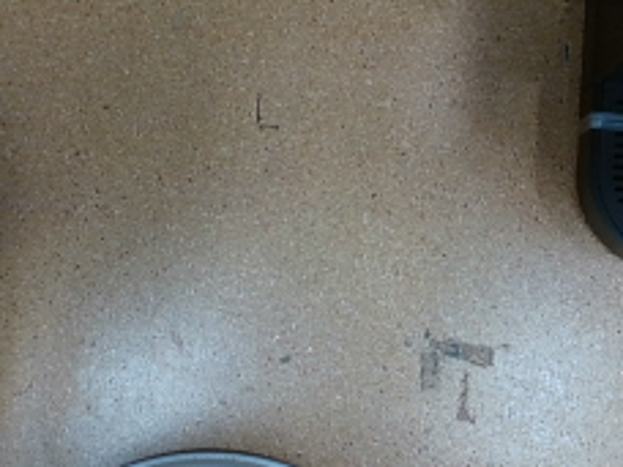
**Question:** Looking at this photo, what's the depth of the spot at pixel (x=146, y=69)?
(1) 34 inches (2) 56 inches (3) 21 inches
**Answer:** (3) 21 inches

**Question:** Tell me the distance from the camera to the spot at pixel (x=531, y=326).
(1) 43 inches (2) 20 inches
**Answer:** (2) 20 inches

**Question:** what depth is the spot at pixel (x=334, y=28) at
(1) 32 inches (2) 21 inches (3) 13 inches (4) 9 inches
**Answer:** (2) 21 inches

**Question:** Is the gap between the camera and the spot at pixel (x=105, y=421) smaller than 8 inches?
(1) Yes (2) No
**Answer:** (2) No

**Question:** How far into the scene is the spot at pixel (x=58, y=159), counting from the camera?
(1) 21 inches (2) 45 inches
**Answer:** (1) 21 inches

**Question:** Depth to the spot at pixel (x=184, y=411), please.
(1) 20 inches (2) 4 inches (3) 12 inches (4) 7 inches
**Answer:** (1) 20 inches

